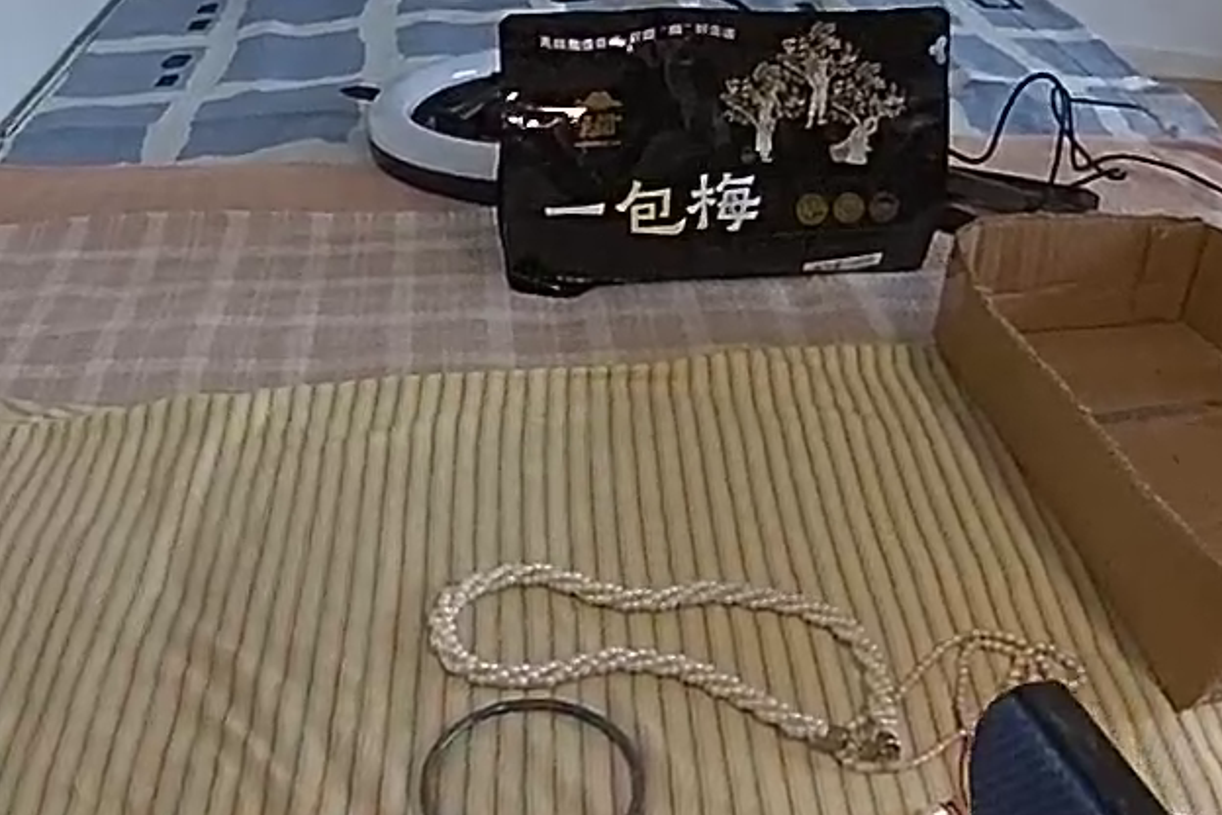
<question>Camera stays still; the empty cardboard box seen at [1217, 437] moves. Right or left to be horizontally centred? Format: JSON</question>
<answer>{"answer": "left"}</answer>
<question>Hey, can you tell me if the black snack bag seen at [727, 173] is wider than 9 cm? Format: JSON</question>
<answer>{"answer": true}</answer>
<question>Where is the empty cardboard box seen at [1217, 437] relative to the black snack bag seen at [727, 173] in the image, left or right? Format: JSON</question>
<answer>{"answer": "right"}</answer>
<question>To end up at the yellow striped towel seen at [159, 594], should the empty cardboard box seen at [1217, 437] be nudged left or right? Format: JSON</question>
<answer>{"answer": "left"}</answer>
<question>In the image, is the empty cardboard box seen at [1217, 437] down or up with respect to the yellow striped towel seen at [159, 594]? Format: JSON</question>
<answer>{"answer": "up"}</answer>
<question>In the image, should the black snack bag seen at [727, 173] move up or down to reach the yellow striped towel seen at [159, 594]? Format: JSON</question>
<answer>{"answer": "down"}</answer>
